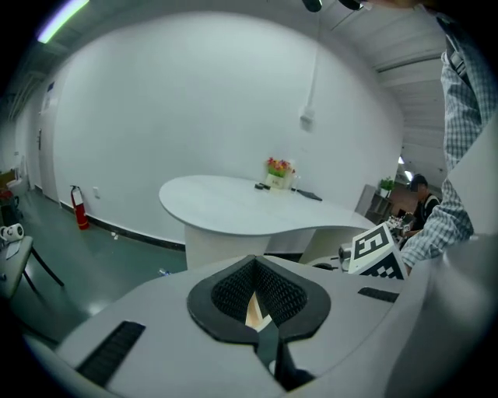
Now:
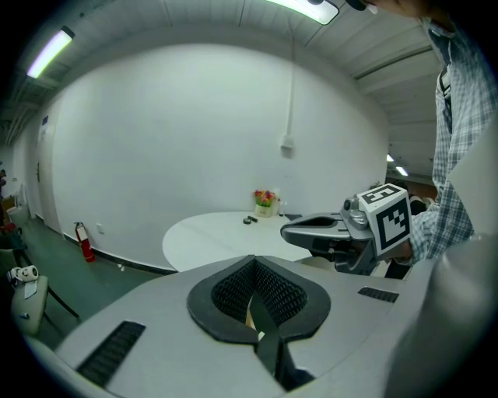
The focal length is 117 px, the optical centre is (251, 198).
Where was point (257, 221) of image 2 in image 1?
[269, 189]
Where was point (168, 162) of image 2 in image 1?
[178, 120]
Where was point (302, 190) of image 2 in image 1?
[317, 168]
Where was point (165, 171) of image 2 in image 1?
[174, 129]
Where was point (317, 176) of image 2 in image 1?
[333, 156]
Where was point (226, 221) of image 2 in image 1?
[237, 184]
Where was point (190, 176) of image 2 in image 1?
[200, 135]
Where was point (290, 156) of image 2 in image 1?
[309, 129]
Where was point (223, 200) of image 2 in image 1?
[234, 166]
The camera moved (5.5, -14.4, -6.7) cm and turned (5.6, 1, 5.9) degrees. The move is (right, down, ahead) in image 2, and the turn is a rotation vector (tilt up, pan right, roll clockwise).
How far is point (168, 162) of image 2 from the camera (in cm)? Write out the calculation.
Same point in image 1: (178, 120)
Lens distortion: too large to triangulate
Depth by eye: about 71.0 cm
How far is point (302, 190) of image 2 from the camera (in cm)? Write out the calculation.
Same point in image 1: (317, 168)
Lens distortion: too large to triangulate
Depth by eye: about 94.9 cm
